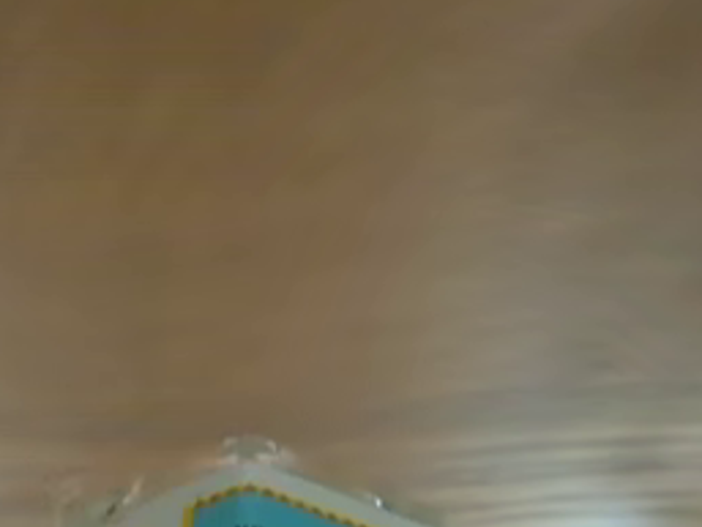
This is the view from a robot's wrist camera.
Q1. Find which of the surface at <662, 359> and the surface at <34, 208> lies farther from the camera.
A1. The surface at <662, 359>.

Q2. Say the depth of the surface at <277, 348>.
A2. 207 millimeters from the camera.

Q3. Give me the range from the camera to the surface at <700, 222>.
A3. It's 209 millimeters away.

